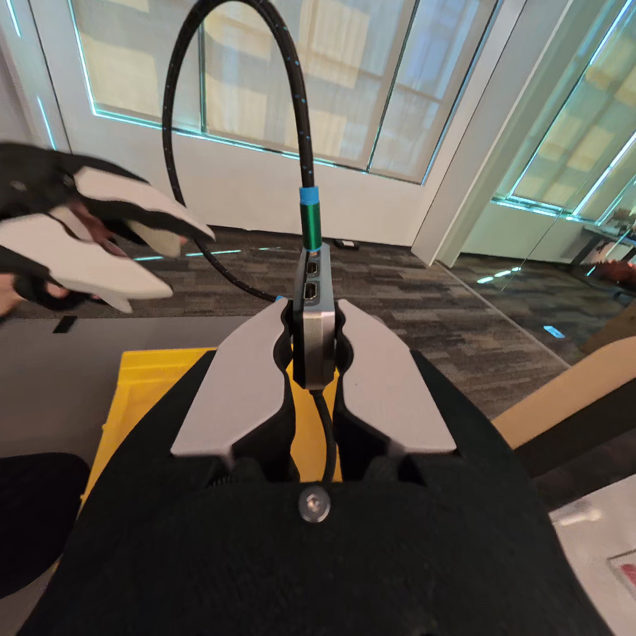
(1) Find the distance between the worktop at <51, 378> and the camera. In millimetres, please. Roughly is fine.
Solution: 393 mm
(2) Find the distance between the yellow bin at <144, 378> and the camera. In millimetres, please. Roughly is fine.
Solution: 370 mm
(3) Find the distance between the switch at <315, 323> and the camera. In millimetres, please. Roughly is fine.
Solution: 105 mm
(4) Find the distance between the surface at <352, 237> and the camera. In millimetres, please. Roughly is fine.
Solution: 3095 mm
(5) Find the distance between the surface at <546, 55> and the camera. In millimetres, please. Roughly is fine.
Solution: 2298 mm
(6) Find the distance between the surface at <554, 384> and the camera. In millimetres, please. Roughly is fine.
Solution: 229 mm
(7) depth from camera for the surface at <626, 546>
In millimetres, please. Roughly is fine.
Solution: 177 mm
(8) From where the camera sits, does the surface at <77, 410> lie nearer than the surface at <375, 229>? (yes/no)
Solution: Yes
